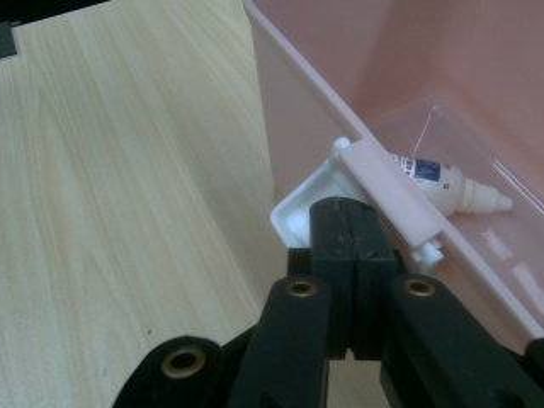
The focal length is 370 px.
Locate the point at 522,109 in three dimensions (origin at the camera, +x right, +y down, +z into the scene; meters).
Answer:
(0.153, -0.058, 0.211)

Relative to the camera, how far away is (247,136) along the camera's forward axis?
265 millimetres

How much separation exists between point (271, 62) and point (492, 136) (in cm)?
18.6

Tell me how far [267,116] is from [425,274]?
12.8 centimetres

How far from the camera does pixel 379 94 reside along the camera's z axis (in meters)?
0.246

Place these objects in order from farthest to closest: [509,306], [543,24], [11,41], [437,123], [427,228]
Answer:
[11,41] → [437,123] → [543,24] → [427,228] → [509,306]

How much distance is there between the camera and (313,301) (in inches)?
2.60

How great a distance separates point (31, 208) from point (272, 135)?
0.549 feet

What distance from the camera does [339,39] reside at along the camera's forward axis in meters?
0.189

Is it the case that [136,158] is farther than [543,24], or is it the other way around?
[136,158]

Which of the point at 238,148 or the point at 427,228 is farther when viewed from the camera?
the point at 238,148

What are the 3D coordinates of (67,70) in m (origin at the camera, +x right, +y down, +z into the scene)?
(-0.162, -0.107, 0.310)

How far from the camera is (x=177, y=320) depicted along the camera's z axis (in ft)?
0.678

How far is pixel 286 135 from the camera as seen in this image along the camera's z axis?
0.168 metres

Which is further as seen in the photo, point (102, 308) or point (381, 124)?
point (381, 124)

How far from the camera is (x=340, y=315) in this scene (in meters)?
0.075

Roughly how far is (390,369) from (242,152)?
206mm

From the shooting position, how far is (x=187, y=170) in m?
0.254

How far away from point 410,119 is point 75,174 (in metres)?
0.236

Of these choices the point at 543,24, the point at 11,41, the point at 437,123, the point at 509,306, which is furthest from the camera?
the point at 11,41

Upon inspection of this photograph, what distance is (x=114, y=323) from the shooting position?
209 mm

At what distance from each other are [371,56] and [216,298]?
0.543 feet

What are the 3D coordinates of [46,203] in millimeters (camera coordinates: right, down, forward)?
(-143, -1, 250)
